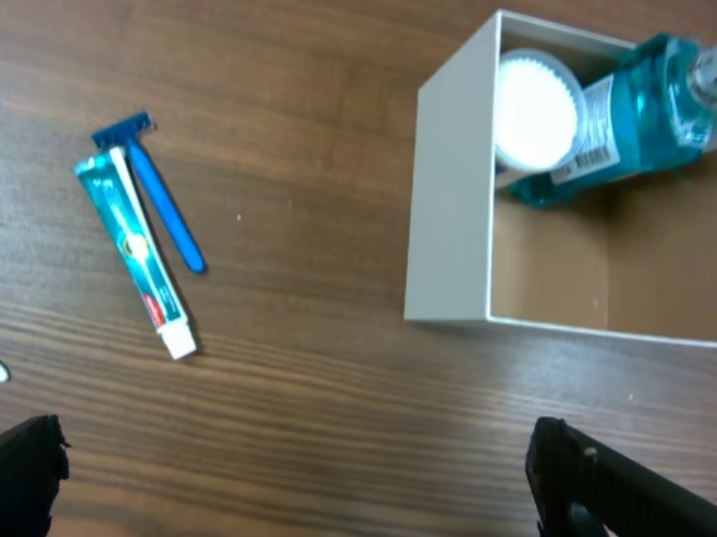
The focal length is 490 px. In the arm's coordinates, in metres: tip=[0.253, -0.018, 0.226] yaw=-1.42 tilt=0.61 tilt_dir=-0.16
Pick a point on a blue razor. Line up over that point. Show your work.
Blue razor: at (120, 134)
Spot straight below the gripper: (220, 361)
Error right in the picture ≈ -0.071 m
Error up in the picture ≈ 0.150 m
Picture right, in the arm's axes = (cos(yaw), sin(yaw)) = (cos(-1.42), sin(-1.42)) = (0.150, -0.989)
Picture up, in the arm's axes = (-sin(yaw), cos(yaw)) = (0.989, 0.150)
Move = error right * picture right + error up * picture up = -0.071 * (0.150, -0.989) + 0.150 * (0.989, 0.150) = (0.138, 0.093) m
New position = tip + move = (0.253, -0.018) + (0.138, 0.093) = (0.391, 0.075) m
Length of the move = sqrt(0.138^2 + 0.093^2) = 0.166 m
Lined up already (within 0.02 m)? 0.166 >= 0.02, so no
